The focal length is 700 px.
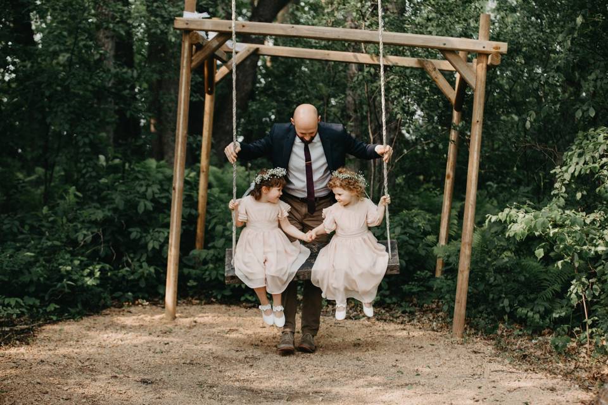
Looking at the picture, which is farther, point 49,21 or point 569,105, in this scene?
point 49,21

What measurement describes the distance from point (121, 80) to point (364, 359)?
5.25 meters

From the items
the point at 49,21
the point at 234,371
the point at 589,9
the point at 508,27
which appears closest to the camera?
the point at 234,371

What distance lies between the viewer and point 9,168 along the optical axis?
396 inches

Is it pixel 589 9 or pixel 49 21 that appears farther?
pixel 49 21

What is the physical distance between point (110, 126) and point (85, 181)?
189 centimetres

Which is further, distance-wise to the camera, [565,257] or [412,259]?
[412,259]

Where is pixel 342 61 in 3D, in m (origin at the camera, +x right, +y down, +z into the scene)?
(0.41, -1.47, 7.30)

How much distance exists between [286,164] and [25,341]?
8.84 feet

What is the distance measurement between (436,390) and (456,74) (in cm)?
350

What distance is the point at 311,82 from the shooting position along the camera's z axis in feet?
33.4

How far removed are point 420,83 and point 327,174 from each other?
258 cm

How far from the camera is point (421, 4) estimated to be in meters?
8.11

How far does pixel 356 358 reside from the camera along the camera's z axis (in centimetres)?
579

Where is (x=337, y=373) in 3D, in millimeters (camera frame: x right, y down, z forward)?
(253, 1304, 5332)

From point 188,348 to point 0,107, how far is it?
15.8 feet

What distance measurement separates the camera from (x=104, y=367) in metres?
5.34

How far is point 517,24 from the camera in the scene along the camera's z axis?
311 inches

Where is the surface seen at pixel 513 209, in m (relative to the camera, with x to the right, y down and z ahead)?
(1.78, 0.06, 5.96)

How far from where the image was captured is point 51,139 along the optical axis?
1005 centimetres

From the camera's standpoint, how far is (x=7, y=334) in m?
6.13

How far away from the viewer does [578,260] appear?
5.80m

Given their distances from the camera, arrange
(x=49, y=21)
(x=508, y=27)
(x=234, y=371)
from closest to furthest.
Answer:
(x=234, y=371) → (x=508, y=27) → (x=49, y=21)
